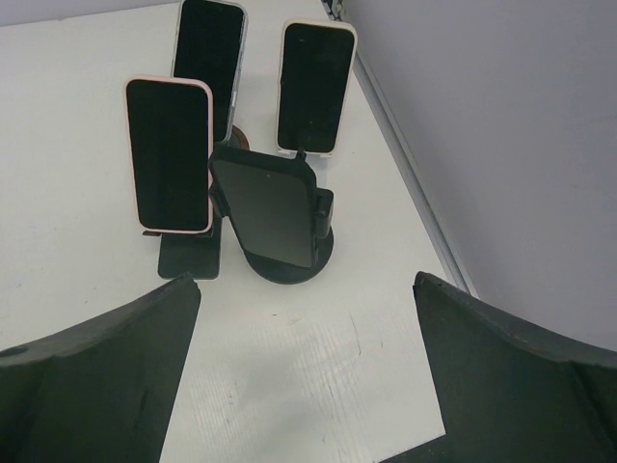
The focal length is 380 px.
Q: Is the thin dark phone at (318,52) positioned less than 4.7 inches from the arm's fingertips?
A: No.
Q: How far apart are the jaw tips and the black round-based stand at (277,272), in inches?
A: About 11.7 inches.
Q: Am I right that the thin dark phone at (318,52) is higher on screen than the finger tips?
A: Yes.
